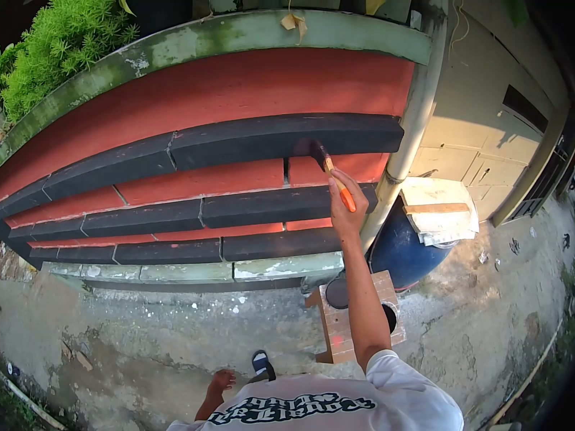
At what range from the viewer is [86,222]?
25.25 inches

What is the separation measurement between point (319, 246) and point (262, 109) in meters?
0.661

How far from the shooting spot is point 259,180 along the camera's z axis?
69.3 cm

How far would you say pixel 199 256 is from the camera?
87.9 cm

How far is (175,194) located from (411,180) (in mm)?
1191

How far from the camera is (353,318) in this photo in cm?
41.7

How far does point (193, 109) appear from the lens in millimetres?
465

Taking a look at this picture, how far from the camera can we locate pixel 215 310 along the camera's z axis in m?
1.450

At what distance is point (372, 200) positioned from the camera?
2.440 ft

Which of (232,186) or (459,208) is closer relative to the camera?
(232,186)

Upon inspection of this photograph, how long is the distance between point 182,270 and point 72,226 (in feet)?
2.176

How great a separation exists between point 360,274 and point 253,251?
60.0 centimetres

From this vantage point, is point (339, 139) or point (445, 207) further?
point (445, 207)

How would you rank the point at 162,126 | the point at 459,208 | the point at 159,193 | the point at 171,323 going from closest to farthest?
the point at 162,126, the point at 159,193, the point at 459,208, the point at 171,323

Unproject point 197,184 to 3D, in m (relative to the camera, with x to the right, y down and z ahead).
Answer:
(-0.292, -0.104, 0.672)

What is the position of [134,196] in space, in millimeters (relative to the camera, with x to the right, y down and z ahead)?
(-545, -72, 652)

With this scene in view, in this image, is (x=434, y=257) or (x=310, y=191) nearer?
(x=310, y=191)

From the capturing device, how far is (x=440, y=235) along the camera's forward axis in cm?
92.3

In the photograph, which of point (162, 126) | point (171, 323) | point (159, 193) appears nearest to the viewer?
point (162, 126)

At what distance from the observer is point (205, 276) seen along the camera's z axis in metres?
1.118

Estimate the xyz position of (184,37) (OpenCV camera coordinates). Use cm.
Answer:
(-16.5, -30.6, 25.3)

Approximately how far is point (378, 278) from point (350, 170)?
0.787 meters

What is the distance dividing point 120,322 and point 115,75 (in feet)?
6.031
